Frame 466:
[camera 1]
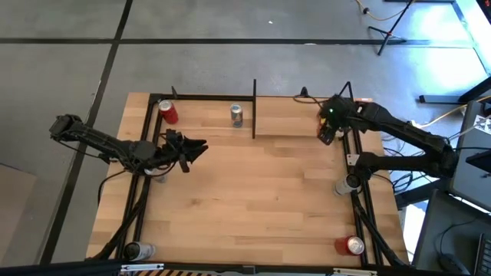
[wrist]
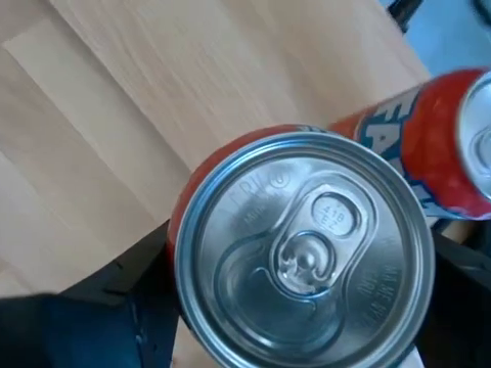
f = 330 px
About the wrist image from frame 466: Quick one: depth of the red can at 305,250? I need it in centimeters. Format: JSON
{"answer_cm": 7.0}
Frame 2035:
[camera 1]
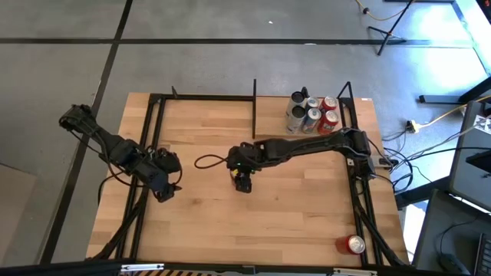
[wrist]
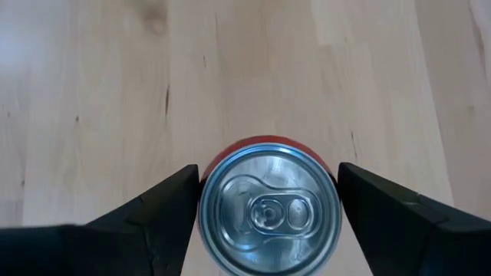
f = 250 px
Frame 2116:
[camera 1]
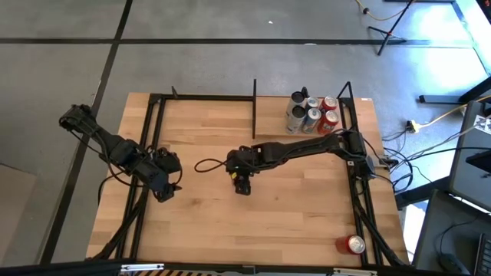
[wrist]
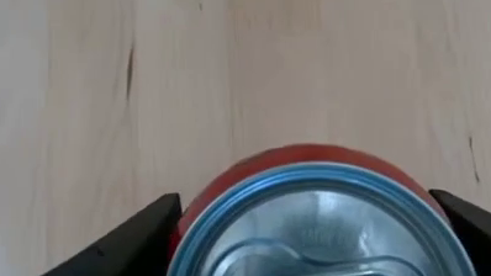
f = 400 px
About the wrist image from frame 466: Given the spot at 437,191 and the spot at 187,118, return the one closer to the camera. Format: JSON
{"answer": "spot at 437,191"}
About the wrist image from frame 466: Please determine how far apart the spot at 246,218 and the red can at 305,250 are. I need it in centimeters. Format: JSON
{"answer_cm": 1.4}
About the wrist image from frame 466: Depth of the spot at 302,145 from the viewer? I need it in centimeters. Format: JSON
{"answer_cm": 7.3}
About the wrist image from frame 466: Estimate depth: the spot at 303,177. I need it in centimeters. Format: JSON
{"answer_cm": 7.2}
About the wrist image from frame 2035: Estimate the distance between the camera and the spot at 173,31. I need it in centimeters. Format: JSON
{"answer_cm": 24.0}
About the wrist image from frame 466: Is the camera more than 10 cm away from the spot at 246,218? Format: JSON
{"answer": false}
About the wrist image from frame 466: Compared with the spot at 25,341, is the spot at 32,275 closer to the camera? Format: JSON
{"answer": false}
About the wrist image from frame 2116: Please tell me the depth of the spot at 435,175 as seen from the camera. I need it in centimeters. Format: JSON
{"answer_cm": 18.1}
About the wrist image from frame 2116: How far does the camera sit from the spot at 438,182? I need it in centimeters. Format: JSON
{"answer_cm": 18.0}
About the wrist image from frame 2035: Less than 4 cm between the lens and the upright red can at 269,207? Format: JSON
{"answer": false}
